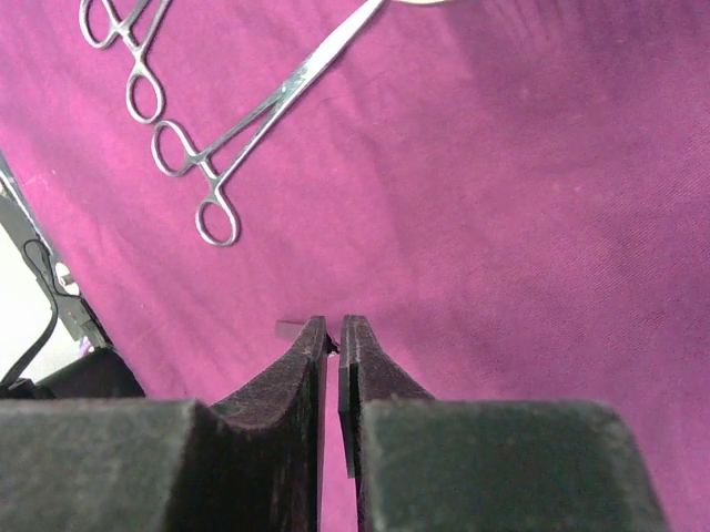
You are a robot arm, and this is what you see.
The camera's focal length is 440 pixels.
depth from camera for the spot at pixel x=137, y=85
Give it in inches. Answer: 8.9
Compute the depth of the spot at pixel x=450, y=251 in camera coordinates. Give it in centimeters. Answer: 17.2
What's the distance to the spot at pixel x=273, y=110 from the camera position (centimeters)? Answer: 18.5
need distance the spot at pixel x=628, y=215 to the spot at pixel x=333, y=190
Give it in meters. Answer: 0.110
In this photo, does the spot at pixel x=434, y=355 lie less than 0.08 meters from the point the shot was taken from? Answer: No
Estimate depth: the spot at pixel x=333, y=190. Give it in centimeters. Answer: 18.9
